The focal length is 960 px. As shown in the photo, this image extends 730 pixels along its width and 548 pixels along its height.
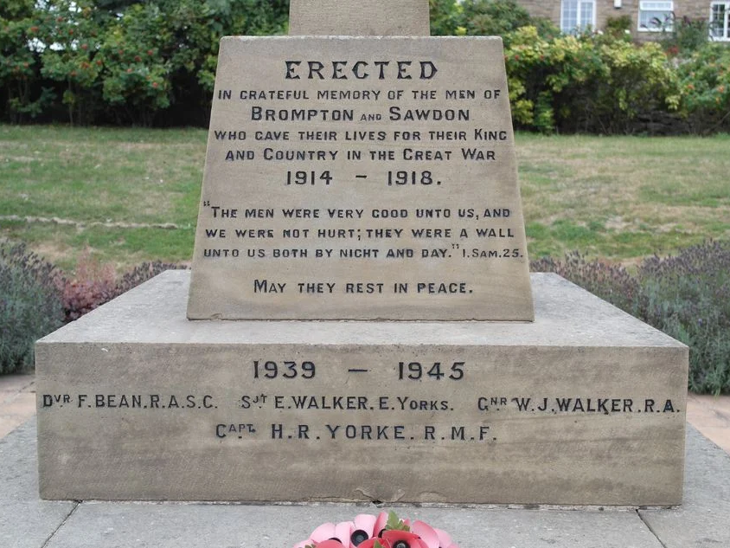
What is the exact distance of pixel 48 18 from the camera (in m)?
16.7

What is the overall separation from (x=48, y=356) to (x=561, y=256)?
6638 mm

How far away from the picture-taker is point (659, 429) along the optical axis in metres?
3.32

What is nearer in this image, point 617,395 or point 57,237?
point 617,395

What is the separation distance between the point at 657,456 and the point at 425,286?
1066 mm

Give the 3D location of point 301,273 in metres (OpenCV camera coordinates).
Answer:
(-0.25, 0.00, 3.75)

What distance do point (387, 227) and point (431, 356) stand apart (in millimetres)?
654

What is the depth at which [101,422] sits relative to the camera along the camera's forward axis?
132 inches

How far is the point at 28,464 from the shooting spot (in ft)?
12.5

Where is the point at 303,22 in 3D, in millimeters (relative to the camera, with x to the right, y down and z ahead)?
(-256, -1038, 3957)

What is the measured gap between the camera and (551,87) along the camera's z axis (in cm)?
1731

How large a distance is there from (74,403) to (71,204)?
7902mm

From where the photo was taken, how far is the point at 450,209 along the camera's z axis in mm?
3734

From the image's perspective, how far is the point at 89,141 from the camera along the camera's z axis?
1488 centimetres

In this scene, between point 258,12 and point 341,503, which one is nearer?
point 341,503

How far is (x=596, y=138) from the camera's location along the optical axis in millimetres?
16219

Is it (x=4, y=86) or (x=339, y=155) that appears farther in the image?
(x=4, y=86)

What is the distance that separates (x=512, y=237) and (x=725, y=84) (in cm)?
1577

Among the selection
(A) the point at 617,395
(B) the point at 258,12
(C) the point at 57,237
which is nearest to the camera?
(A) the point at 617,395

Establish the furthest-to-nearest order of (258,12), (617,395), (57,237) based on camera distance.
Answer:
(258,12), (57,237), (617,395)

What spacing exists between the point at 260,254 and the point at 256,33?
43.5 ft

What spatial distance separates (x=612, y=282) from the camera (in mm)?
6859

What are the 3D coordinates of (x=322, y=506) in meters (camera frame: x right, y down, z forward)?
(-0.15, 0.82, 3.37)
